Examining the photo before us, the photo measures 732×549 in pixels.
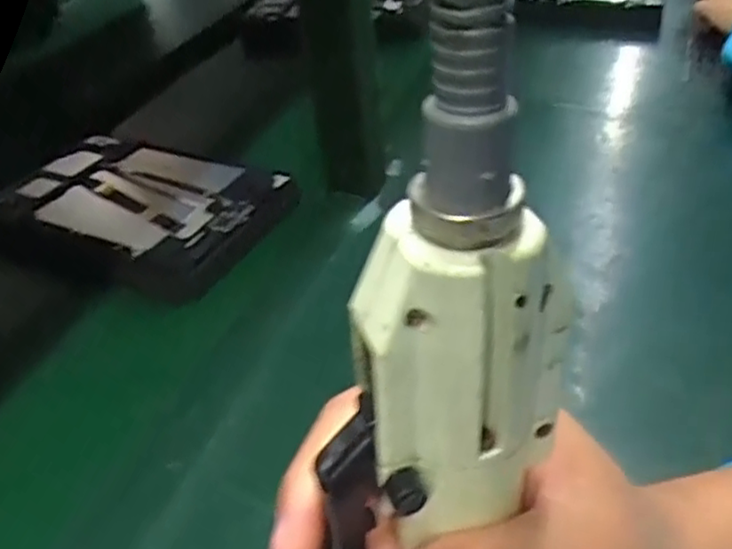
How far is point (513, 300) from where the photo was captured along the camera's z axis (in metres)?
0.119

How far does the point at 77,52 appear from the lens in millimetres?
1000

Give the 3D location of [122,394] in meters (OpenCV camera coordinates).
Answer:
(-0.192, 0.095, 0.543)

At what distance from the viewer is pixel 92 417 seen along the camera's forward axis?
0.545m

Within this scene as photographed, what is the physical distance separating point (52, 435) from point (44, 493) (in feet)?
0.147

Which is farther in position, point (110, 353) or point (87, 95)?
point (87, 95)

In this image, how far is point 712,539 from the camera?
0.203m

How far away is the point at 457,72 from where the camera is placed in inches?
3.99

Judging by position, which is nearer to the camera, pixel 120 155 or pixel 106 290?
pixel 106 290

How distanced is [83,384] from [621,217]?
44.6 cm

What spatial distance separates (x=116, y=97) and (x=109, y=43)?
8.3 centimetres

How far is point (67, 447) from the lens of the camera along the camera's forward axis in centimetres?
54.4

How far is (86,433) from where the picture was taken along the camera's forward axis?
21.44 inches

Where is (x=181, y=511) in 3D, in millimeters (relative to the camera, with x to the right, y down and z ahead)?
(-98, 126, 365)

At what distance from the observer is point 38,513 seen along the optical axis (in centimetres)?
53.9

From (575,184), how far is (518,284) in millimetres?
481

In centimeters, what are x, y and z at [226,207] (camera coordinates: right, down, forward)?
(-11.2, -5.4, 54.8)

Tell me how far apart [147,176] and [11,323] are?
256mm

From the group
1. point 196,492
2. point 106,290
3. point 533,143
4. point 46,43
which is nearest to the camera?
point 196,492

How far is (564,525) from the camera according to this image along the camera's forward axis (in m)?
0.161

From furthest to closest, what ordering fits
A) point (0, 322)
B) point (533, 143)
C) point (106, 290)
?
point (0, 322) → point (533, 143) → point (106, 290)

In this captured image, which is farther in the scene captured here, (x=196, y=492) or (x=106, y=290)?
(x=106, y=290)

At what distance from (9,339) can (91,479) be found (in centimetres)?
25.7
